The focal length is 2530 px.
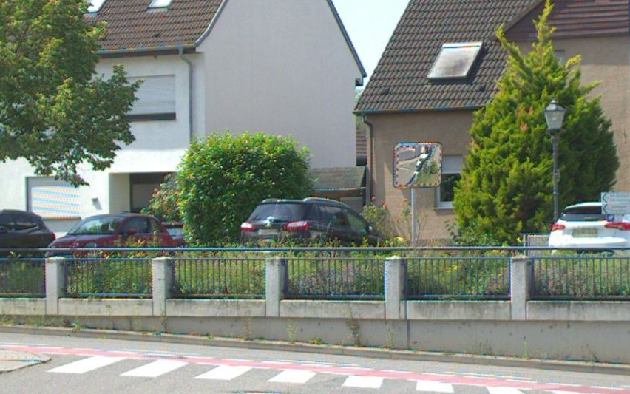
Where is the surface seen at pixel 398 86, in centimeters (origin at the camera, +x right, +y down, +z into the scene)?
(238, -310, 7198)

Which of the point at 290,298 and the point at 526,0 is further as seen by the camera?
the point at 526,0

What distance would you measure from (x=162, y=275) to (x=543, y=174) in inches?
588

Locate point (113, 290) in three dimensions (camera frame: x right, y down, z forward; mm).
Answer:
(-4119, 1912, 51796)

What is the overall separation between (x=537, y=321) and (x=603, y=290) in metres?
1.36

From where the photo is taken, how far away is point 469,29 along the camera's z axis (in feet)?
240

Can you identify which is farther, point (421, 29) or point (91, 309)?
point (421, 29)

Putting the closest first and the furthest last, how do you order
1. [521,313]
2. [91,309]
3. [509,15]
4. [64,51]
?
[521,313] → [91,309] → [64,51] → [509,15]

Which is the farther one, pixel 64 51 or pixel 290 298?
pixel 64 51

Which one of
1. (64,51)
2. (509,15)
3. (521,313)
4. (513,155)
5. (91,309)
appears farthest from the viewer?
(509,15)

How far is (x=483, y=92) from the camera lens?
70.2 metres

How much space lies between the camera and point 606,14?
6823 centimetres

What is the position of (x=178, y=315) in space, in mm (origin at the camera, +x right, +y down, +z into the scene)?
(-2715, 2343, 50504)

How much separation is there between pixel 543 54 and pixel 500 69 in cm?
641

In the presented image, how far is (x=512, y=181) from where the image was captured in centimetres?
6384

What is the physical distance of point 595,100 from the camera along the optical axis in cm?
6412

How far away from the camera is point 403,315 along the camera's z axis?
48.2 metres

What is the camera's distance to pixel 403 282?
1914 inches

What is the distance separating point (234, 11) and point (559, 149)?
663 inches

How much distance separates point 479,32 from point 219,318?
24.5 m

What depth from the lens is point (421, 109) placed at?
70705mm

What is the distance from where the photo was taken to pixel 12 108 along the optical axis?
53.8m

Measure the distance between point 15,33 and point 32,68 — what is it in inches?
32.9
